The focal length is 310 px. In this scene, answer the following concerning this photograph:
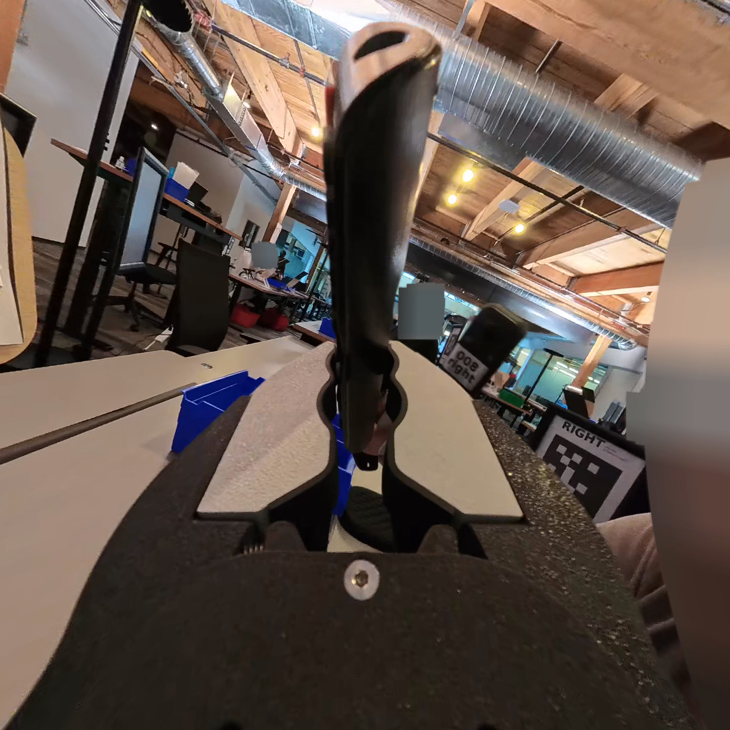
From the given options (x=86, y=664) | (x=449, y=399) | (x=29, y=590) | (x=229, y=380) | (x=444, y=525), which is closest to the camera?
(x=86, y=664)

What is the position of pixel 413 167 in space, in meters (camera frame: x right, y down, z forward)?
(0.010, -0.041, 0.063)

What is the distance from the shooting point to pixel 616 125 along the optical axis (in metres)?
1.97

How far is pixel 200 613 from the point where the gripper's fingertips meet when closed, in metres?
0.11

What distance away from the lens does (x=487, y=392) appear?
4.50 metres

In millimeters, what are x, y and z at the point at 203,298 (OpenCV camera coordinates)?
(-752, -312, 1431)

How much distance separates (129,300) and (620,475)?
3.58m

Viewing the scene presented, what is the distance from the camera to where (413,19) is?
1899 millimetres

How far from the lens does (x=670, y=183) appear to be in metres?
2.07

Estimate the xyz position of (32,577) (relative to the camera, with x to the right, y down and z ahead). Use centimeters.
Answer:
(-28.1, 18.0, 25.9)

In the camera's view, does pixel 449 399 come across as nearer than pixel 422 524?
No

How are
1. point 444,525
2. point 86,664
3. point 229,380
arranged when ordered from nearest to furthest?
point 86,664 → point 444,525 → point 229,380

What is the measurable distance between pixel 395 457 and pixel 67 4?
627.8 cm

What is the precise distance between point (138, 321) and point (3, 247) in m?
2.99

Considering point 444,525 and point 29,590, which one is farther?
point 29,590

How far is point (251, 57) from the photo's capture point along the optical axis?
3.76m

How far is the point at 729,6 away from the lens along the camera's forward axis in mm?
1505

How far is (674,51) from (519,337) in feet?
8.44

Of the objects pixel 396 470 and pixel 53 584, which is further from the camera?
pixel 53 584

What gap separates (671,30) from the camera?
5.150ft

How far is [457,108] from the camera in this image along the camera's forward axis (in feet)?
7.10

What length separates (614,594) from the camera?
52 millimetres

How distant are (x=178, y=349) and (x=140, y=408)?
714 millimetres

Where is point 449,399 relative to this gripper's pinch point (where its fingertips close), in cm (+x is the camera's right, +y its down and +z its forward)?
(2.7, 1.8, -4.9)

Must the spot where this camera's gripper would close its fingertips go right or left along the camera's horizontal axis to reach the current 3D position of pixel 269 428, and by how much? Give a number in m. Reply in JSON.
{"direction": "left", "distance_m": 0.025}

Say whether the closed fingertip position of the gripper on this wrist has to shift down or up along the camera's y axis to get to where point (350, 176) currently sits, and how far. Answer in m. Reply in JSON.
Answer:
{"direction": "up", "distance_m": 0.029}

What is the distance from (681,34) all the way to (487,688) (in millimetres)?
2816
